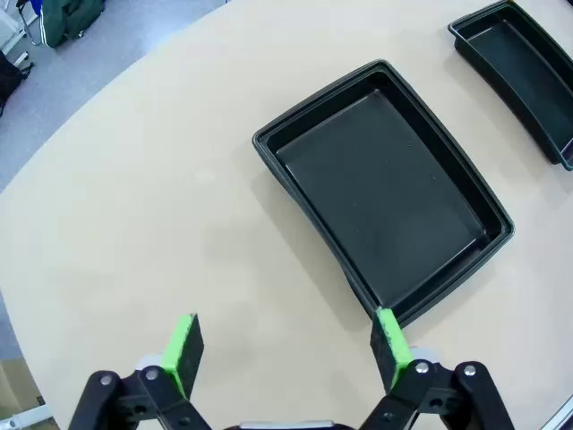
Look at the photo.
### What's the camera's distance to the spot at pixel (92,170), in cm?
~30 cm

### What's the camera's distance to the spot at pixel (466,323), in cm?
~24 cm

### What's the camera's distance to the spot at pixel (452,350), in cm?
~23 cm

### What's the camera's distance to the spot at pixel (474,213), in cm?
~25 cm

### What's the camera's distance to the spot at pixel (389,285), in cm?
~25 cm

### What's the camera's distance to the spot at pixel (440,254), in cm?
~25 cm

